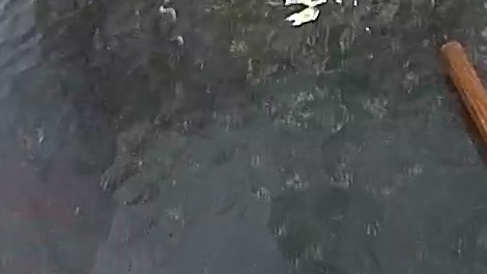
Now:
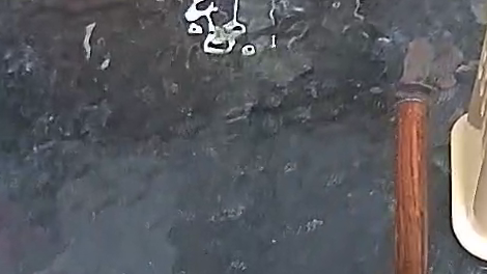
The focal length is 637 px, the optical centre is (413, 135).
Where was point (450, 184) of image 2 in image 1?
out of view
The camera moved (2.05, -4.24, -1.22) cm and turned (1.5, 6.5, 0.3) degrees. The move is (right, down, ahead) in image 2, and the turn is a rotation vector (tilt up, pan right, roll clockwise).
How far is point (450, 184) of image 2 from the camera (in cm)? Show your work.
Same point in image 1: out of view, so can't triangulate
Depth ~ 22.8 cm
